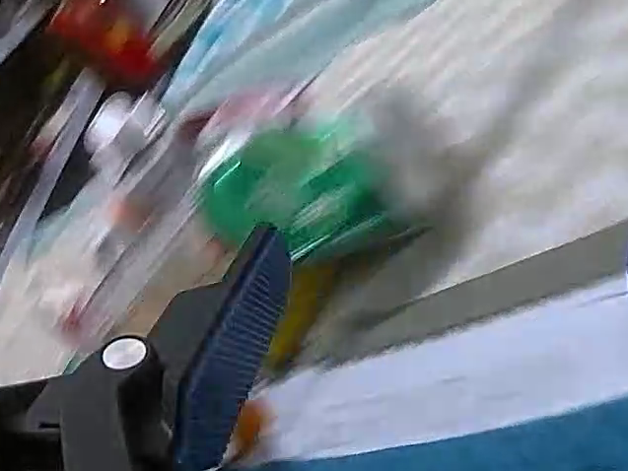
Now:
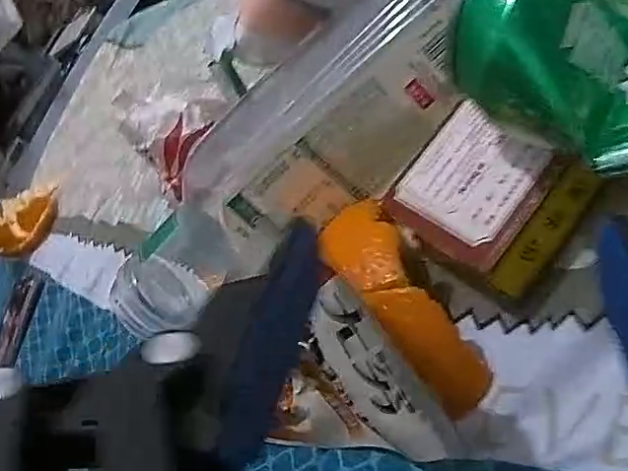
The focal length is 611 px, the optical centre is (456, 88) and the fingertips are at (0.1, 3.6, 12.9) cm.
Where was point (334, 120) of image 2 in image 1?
[167, 274]
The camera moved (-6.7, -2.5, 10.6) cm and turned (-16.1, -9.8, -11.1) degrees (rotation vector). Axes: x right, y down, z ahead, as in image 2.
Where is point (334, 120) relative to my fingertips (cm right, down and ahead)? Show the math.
Same point in image 1: (167, 274)
Lens distortion: too large to triangulate
Depth ≈ 21.4 cm
Right of the camera = (x - centre x) × depth / focal length = (334 - 456) × 21.4 / 611 = -4.3 cm
Down from the camera = (y - centre y) × depth / focal length = (120 - 88) × 21.4 / 611 = 1.1 cm
From the fingertips = (right, down, depth) - fingertips = (-4.3, 1.1, 21.4) - (0.1, 3.6, 12.9) = (-4.4, -2.5, 8.5) cm
Would the fingertips close on that exact spot? no
